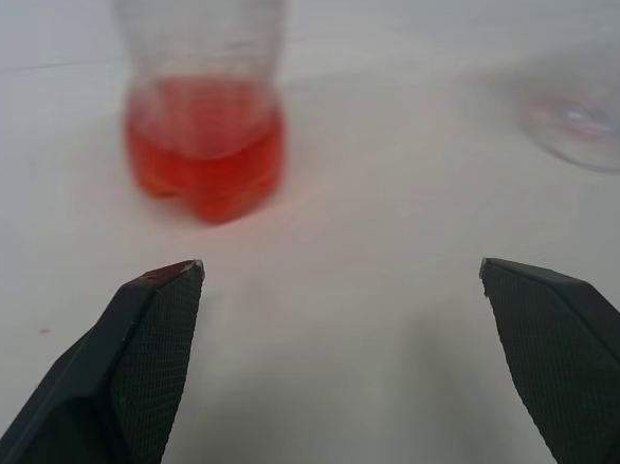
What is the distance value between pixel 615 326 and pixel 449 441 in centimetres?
5.6

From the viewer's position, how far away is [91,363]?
6.1 centimetres

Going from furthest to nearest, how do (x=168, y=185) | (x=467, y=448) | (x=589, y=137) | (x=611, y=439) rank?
(x=589, y=137), (x=168, y=185), (x=467, y=448), (x=611, y=439)

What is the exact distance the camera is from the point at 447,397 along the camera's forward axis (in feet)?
0.371

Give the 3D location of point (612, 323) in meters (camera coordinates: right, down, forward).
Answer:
(0.048, 0.015, 0.065)

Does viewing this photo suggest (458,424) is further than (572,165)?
No

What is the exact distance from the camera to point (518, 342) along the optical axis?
85 millimetres

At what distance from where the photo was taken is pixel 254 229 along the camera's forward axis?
155mm

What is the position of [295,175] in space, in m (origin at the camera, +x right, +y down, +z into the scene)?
(-0.006, -0.024, 0.176)

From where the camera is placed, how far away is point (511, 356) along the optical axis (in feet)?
0.291

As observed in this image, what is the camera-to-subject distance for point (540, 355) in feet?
0.253

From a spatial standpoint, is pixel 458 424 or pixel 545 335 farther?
pixel 458 424

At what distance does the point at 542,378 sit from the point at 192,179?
0.404 feet

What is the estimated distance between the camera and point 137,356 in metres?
0.066

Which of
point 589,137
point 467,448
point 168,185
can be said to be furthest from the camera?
point 589,137

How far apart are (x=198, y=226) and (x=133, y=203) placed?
27 millimetres

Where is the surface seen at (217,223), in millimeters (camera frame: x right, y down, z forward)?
(-34, -3, 155)

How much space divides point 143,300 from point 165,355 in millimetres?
12

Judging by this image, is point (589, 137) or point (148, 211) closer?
point (148, 211)

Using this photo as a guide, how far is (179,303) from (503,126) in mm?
206

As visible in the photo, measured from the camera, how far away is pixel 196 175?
5.98 inches

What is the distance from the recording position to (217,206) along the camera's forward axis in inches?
6.14

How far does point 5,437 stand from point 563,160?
24.1cm
